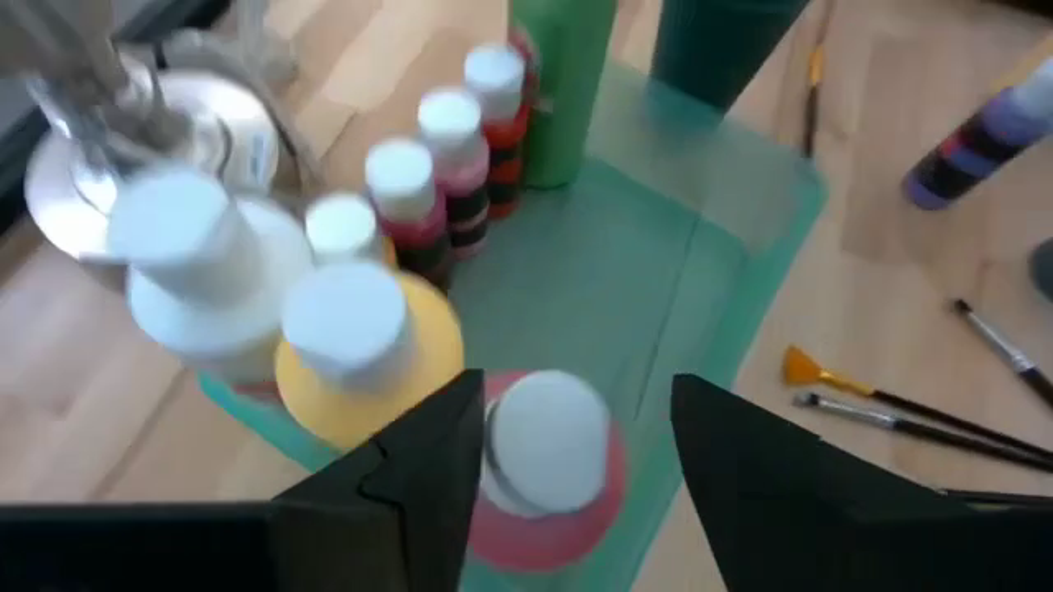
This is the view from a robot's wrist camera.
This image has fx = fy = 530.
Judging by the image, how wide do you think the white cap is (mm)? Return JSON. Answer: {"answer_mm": 24}
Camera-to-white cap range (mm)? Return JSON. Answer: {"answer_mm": 104}
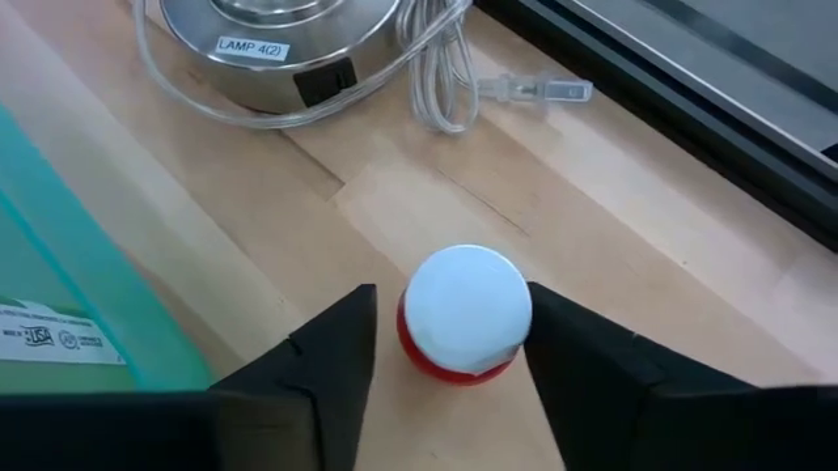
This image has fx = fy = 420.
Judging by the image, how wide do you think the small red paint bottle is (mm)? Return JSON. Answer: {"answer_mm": 26}
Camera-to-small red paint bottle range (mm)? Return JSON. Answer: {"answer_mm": 87}
